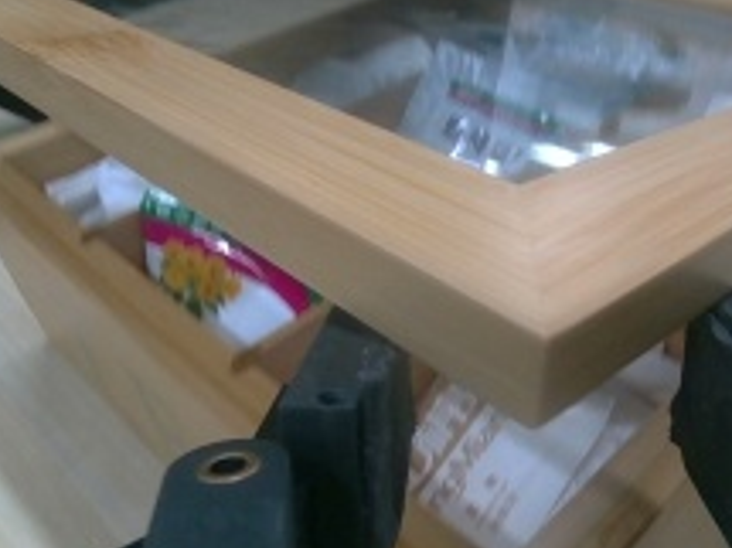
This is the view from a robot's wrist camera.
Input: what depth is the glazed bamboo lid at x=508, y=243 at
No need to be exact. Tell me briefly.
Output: The distance from the camera to the glazed bamboo lid at x=508, y=243 is 8 cm.
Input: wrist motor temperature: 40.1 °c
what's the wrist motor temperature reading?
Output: the wrist motor is reading 40.1 °c.
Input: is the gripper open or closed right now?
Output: open, fingers apart
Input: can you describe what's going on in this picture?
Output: a light wooden box with compartments sits under a raised lid that has a wooden frame and a clear window. there are packets inside, including one with yellow flowers and a pink band, and some white ones with brown print. dark gripper parts show along the bottom and right, and the whole shot is a bit blurry.
